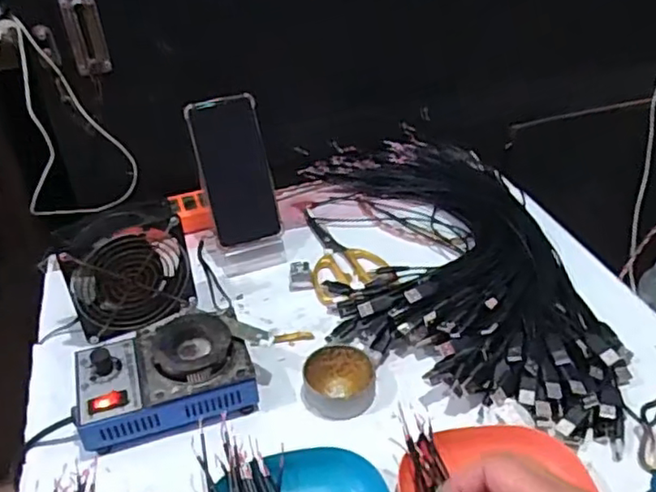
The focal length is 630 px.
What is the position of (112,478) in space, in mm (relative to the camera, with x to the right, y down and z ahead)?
(-175, 189, 503)

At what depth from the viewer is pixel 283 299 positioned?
667mm

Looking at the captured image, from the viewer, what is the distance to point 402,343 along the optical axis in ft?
1.989

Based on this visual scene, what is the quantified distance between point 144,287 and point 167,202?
0.178 meters

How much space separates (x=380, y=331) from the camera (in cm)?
59.1

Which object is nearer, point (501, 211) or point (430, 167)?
point (501, 211)

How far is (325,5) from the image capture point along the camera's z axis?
30.76 inches

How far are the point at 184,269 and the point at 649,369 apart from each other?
17.78 inches

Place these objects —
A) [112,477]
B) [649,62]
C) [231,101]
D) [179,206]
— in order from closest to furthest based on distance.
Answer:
[112,477] → [231,101] → [179,206] → [649,62]

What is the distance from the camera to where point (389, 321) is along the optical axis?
23.24 inches

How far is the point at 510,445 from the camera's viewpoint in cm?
49.1

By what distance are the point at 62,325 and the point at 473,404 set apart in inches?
16.24

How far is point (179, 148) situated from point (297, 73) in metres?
0.179

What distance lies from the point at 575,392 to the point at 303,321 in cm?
25.8

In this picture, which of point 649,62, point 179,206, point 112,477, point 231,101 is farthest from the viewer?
point 649,62

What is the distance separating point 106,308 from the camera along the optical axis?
0.606m

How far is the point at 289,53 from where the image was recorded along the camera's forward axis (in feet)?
2.582

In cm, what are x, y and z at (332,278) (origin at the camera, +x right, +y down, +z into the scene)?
(0.5, 3.6, 68.4)

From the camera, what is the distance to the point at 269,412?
55.2 cm

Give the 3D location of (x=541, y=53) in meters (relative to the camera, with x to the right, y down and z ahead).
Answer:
(0.283, -0.256, 0.849)

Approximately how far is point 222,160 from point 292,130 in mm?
153

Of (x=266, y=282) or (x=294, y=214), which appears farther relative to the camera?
(x=294, y=214)

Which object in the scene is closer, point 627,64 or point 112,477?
point 112,477
